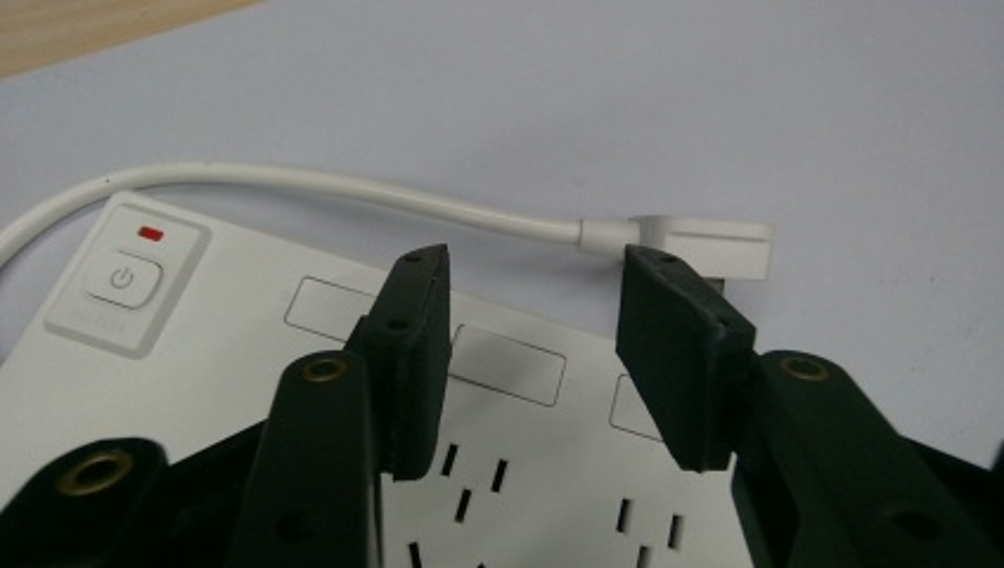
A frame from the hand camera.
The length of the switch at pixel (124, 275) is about 18 millimetres.
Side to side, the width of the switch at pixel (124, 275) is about 12 millimetres.
